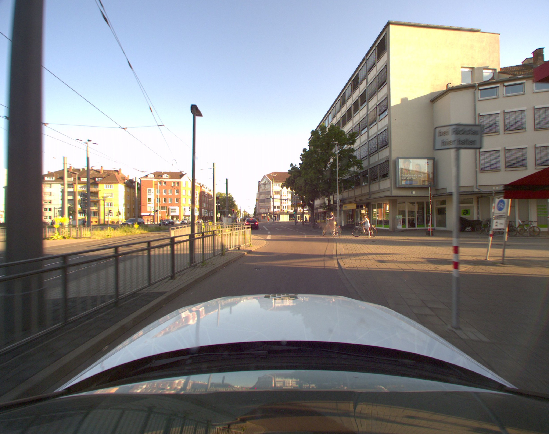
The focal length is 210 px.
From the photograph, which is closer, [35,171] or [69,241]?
[35,171]

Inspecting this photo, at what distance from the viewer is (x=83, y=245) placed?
11664 millimetres

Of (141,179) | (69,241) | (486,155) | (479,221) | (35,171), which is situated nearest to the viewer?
(35,171)

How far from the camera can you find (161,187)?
78.3 meters

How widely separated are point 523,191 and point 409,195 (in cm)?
1589

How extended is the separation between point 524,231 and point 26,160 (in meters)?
24.3

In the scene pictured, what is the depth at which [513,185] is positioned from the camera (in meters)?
4.95

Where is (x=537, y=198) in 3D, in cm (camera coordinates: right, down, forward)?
(642, -43, 509)

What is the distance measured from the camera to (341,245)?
34.6ft

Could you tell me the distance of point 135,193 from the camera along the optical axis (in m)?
24.6

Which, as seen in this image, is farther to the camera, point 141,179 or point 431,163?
point 141,179

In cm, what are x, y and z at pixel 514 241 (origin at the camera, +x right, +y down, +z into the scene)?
(1441, 152, 1254)

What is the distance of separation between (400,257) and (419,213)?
17.9 meters

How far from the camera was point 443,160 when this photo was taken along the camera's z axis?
62.3 ft

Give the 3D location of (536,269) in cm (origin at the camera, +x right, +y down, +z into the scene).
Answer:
(703, 144, 559)

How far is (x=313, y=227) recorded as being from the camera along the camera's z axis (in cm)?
2914

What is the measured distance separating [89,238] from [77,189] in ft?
277

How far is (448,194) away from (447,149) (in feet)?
59.6

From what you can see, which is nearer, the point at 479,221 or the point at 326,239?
the point at 326,239

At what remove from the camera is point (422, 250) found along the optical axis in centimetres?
908

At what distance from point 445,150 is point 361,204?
23.9 m

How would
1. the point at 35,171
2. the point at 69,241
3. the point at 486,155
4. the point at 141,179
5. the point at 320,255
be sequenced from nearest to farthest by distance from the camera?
the point at 35,171, the point at 320,255, the point at 69,241, the point at 486,155, the point at 141,179

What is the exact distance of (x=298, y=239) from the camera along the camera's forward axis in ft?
44.5
